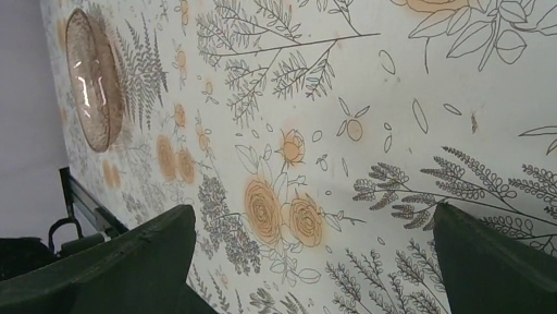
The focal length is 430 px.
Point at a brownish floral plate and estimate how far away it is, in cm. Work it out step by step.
Pixel: (89, 52)
Edge pixels: (80, 9), (107, 146)
Span in the image = √((107 − 80)² + (146 − 9)²) = 140 px
Real span ≈ 13.8 cm
Depth = focal length × real span / span in the image = 430 × 13.8 / 140 = 42.4 cm
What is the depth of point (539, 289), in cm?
7.8
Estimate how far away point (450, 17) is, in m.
0.139
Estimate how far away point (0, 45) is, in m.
0.666
